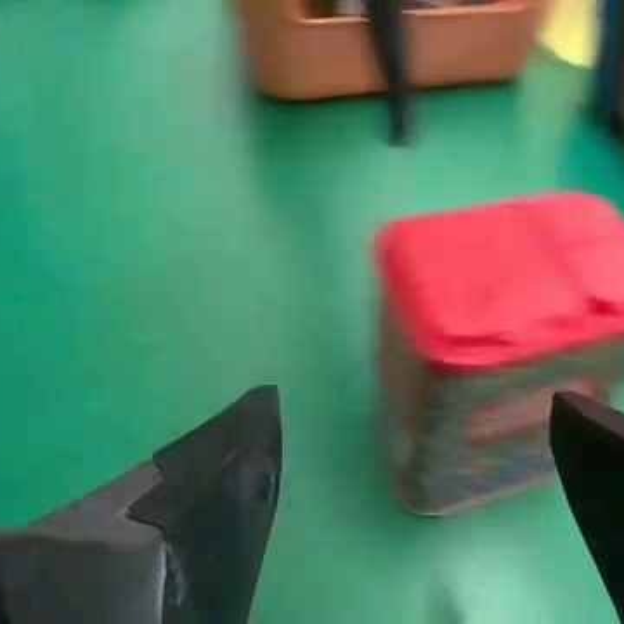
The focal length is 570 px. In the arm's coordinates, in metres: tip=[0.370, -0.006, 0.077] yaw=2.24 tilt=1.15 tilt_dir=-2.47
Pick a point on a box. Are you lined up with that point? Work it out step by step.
Box: pixel (526, 338)
Going straight down, the gripper lands at: (404, 566)
Error right in the picture ≈ 0.021 m
Error up in the picture ≈ 0.014 m
Picture right, in the arm's axes = (cos(yaw), sin(yaw)) = (cos(2.24), sin(2.24)) = (-0.620, 0.784)
Picture up, in the arm's axes = (-sin(yaw), cos(yaw)) = (-0.784, -0.620)
Move = error right × picture right + error up × picture up = 0.021 × (-0.620, 0.784) + 0.014 × (-0.784, -0.620) = (-0.024, 0.008) m
Target = tip + move = (0.370, -0.006) + (-0.024, 0.008) = (0.346, 0.002) m
Distance to move = √((-0.024)² + 0.008²) = 0.025 m
Lined up (within 0.02 m)? 0.025 ≥ 0.02, so no
